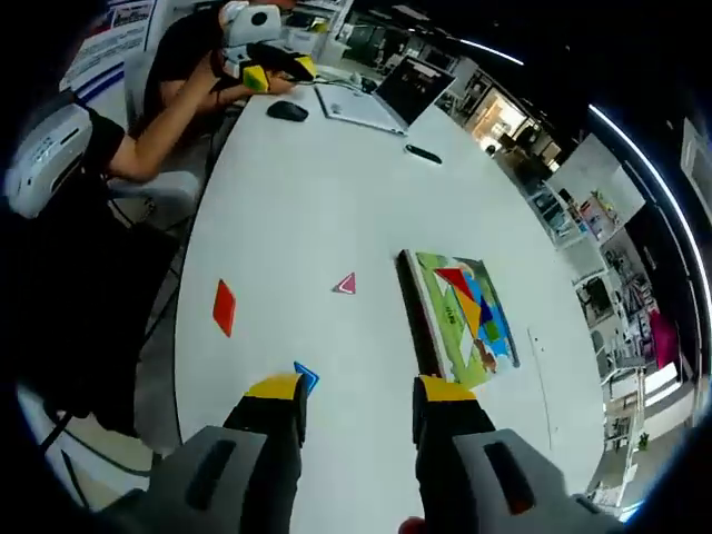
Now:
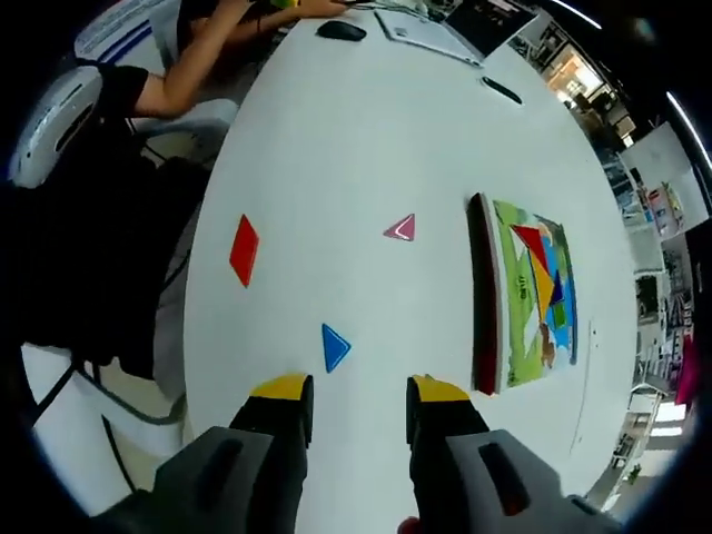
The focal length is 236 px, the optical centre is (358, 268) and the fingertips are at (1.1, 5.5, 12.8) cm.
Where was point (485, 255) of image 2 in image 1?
[414, 296]
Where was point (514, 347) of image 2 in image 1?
[454, 361]
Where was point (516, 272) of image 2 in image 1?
[443, 304]
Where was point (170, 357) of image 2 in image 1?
[151, 409]
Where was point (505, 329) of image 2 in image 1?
[441, 349]
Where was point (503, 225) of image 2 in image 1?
[426, 270]
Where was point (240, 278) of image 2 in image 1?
[224, 331]
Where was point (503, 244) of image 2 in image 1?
[428, 285]
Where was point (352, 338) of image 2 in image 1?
[319, 371]
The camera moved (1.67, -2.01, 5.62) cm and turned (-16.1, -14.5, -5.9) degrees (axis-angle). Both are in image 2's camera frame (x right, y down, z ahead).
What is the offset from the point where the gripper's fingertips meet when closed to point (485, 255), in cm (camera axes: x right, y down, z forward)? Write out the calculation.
In image 1: (414, 296)
Lens distortion: too large to triangulate
Depth by eye ≈ 21.5 cm
Right of the camera ≈ 12.9 cm
Down from the camera ≈ -1.3 cm
From the fingertips = (right, down, depth) - fingertips = (12.9, -1.3, 21.5) - (1.1, 5.5, 12.8) = (11.8, -6.8, 8.7) cm
Between the fingers? no
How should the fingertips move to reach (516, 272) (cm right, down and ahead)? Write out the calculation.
In image 1: (443, 304)
Lens distortion: too large to triangulate
Depth by eye ≈ 20.5 cm
Right of the camera ≈ 16.4 cm
Down from the camera ≈ 0.4 cm
From the fingertips = (right, down, depth) - fingertips = (16.4, 0.4, 20.5) - (1.1, 5.5, 12.8) = (15.3, -5.1, 7.7) cm
Between the fingers? no
